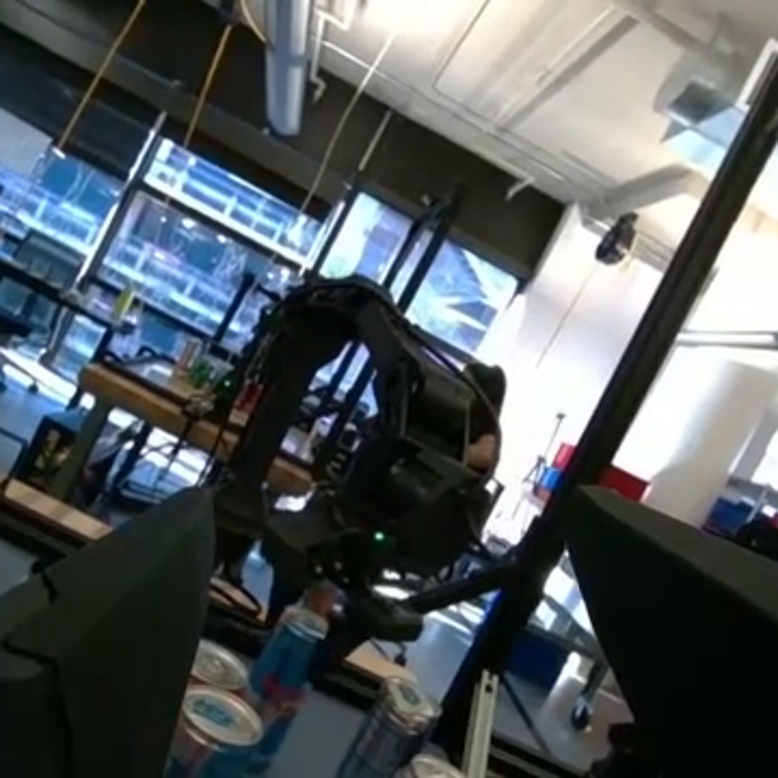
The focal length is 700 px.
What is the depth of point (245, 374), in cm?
242.9
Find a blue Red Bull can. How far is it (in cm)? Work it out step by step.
Pixel: (279, 681)
Edges: (250, 683), (301, 700)
Size in pixels = √((301 − 250)² + (700 − 683)²) = 54 px
Real size ≈ 4.0 cm
Distance from the camera = focal length × real size / size in pixels = 700 × 4.0 / 54 = 51.9 cm
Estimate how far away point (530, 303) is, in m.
5.051
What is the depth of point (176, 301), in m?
4.758
